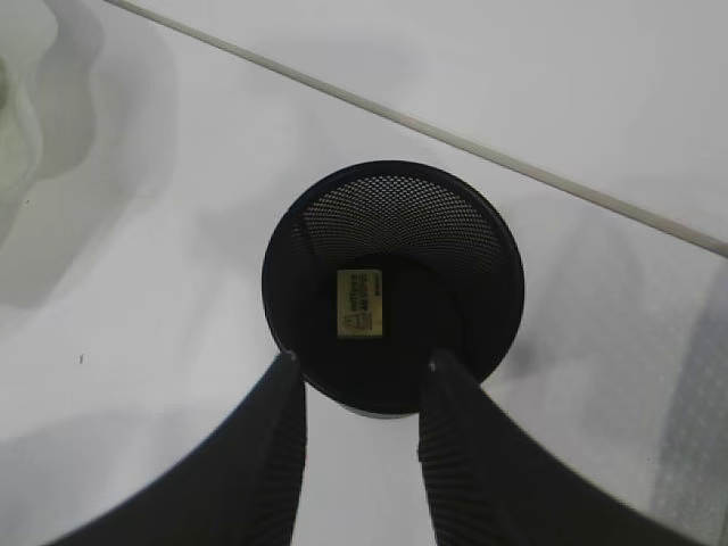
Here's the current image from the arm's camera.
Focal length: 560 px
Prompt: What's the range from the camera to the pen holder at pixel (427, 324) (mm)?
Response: 269 millimetres

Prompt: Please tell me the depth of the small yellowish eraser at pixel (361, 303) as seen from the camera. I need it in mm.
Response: 263 millimetres

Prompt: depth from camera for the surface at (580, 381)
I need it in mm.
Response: 263 millimetres

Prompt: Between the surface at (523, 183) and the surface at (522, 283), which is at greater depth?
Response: the surface at (523, 183)

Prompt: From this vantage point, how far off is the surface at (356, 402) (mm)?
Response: 164 millimetres

